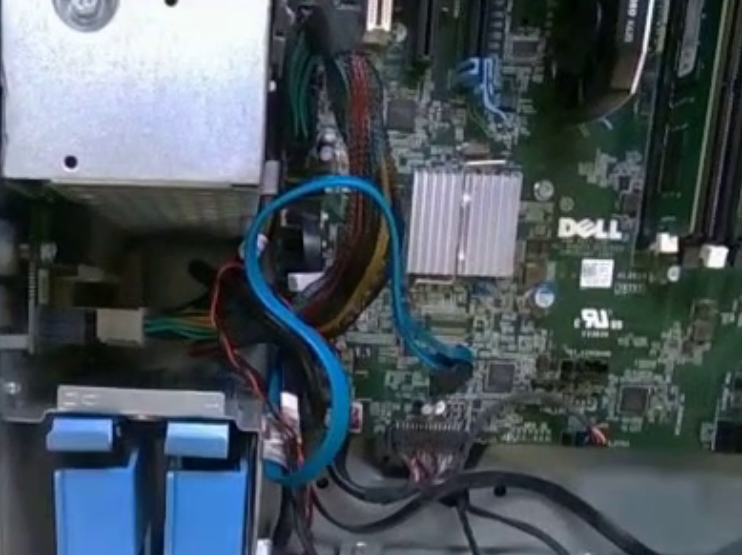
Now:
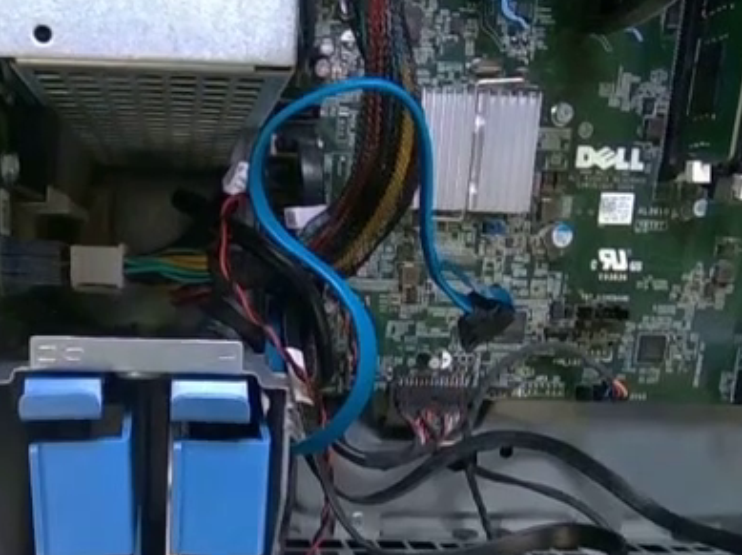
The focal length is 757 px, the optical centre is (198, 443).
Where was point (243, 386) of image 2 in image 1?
[224, 428]
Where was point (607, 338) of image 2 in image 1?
[591, 389]
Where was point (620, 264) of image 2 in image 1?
[602, 322]
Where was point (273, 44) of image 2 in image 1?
[244, 169]
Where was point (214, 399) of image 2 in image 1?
[200, 438]
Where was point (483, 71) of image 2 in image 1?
[472, 153]
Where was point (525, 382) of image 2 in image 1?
[514, 428]
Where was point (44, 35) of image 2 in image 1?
[72, 163]
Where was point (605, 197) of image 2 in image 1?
[586, 263]
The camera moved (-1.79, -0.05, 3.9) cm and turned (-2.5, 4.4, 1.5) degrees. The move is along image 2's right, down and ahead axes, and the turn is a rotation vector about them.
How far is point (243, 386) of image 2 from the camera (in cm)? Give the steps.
Same point in image 1: (224, 428)
Lens distortion: small
Corrected for the turn = (224, 428) rotated by (2.5, -4.4, -1.5) degrees = (165, 395)
Shift in x = 165 - 243 = -78 px
Pixels from centre = 165 - 198 = -33 px
Depth = (focal length * move right - pixels from centre * move ahead) / shift = (757 * (-1.79) - (-33) * 3.9) / (-78) = (-1355.03 - (-128.7)) / (-78) = -1226.33 / (-78) = 15.7 cm
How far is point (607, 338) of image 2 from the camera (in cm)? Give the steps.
Same point in image 1: (591, 389)
Lens distortion: small
Corrected for the turn = (591, 389) rotated by (2.5, -4.4, -1.5) degrees = (519, 349)
Shift in x = 519 - 607 = -88 px
Pixels from centre = 519 - 198 = 321 px
Depth = (focal length * move right - pixels from centre * move ahead) / shift = (757 * (-1.79) - 321 * 3.9) / (-88) = (-1355.03 - 1251.9) / (-88) = -2606.93 / (-88) = 29.6 cm
